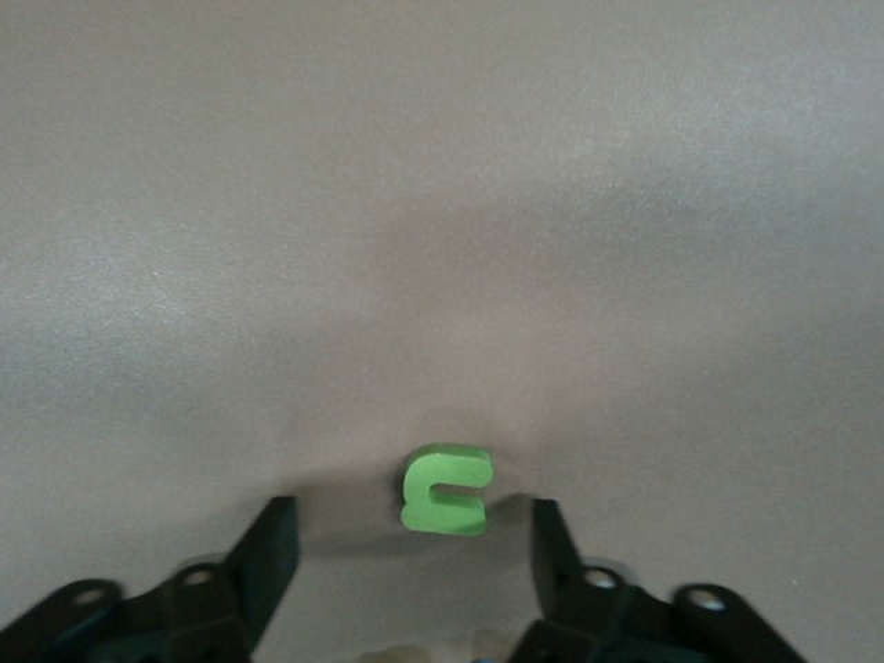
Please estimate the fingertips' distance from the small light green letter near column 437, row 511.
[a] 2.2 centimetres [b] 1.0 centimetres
a
